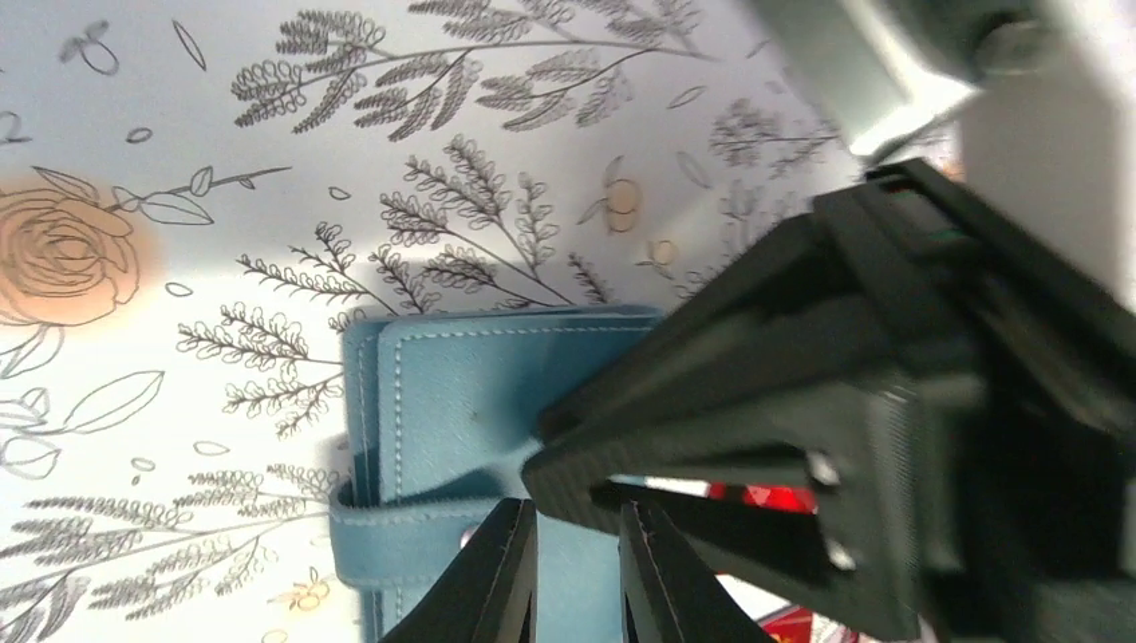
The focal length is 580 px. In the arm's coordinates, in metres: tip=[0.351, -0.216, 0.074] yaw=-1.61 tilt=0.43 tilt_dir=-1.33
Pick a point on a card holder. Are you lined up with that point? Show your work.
Card holder: pixel (456, 378)
Spot straight below the gripper: (498, 408)
Offset right in the image ≈ -0.009 m
Offset up in the image ≈ 0.010 m
Image right, in the arm's axes = (cos(yaw), sin(yaw)) = (cos(-1.61), sin(-1.61)) = (-0.039, -0.999)
Image up, in the arm's axes = (-sin(yaw), cos(yaw)) = (0.999, -0.039)
Move = offset right × image right + offset up × image up = -0.009 × (-0.039, -0.999) + 0.010 × (0.999, -0.039) = (0.010, 0.009) m
New position = tip + move = (0.351, -0.216) + (0.010, 0.009) = (0.361, -0.207) m
Length of the move = √(0.010² + 0.009²) = 0.013 m
Lined up (within 0.02 m)? 0.013 < 0.02, so yes
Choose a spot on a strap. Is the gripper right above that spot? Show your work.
Strap: pixel (395, 541)
Spot straight below the gripper: (498, 408)
Offset right in the image ≈ -0.027 m
Offset up in the image ≈ -0.027 m
Image right, in the arm's axes = (cos(yaw), sin(yaw)) = (cos(-1.61), sin(-1.61)) = (-0.039, -0.999)
Image up, in the arm's axes = (-sin(yaw), cos(yaw)) = (0.999, -0.039)
Move = offset right × image right + offset up × image up = -0.027 × (-0.039, -0.999) + (-0.027) × (0.999, -0.039) = (-0.026, 0.028) m
New position = tip + move = (0.351, -0.216) + (-0.026, 0.028) = (0.325, -0.188) m
Length of the move = √((-0.026)² + 0.028²) = 0.038 m
Lined up (within 0.02 m)? 0.038 ≥ 0.02, so no
